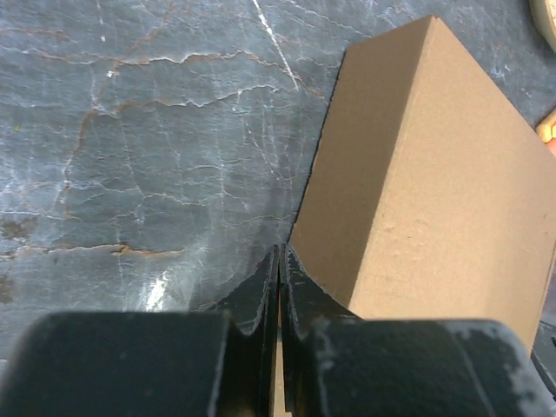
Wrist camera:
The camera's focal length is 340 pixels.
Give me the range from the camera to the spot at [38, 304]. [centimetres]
approx. 14.3 cm
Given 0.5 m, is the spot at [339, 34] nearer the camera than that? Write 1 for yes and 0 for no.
1
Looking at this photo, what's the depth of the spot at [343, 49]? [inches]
approx. 8.7 in
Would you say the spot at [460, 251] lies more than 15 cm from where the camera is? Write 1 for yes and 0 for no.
1
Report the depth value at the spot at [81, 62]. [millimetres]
approx. 141 mm
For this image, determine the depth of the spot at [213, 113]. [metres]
approx. 0.176 m
